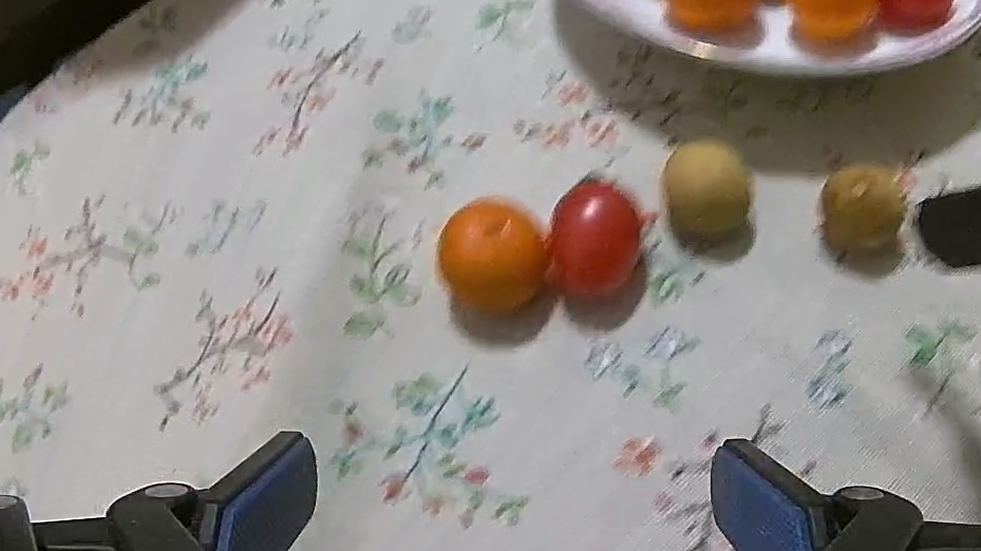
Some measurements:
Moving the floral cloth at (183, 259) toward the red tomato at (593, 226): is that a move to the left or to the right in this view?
right

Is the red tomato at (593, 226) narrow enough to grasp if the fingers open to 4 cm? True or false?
true

